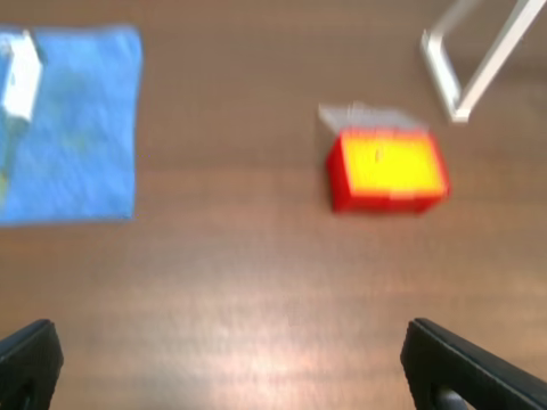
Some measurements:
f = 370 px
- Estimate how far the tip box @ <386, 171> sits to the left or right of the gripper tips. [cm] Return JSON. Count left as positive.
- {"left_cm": -17.0}
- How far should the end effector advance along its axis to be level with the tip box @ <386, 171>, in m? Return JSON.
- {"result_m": 0.342}
